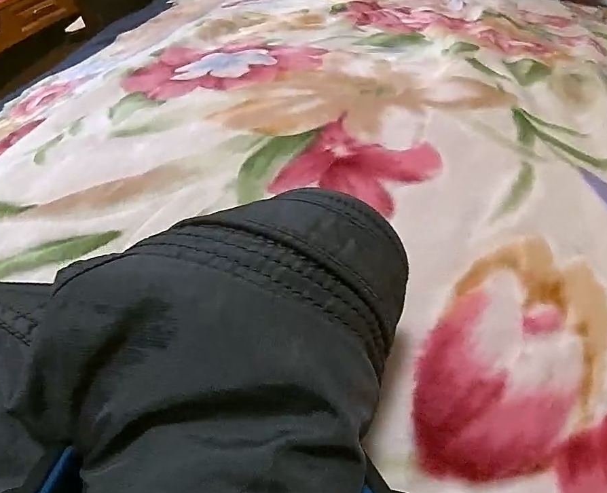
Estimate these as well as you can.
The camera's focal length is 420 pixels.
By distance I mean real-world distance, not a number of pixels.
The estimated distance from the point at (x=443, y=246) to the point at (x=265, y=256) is 119mm.
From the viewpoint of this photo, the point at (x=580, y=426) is 125mm away.
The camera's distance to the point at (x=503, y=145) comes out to 283mm.
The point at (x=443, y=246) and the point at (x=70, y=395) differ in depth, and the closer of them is the point at (x=70, y=395).
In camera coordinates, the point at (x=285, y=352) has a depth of 99mm.
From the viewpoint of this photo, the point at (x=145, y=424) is 87mm away.
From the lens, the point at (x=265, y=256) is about 110mm away.
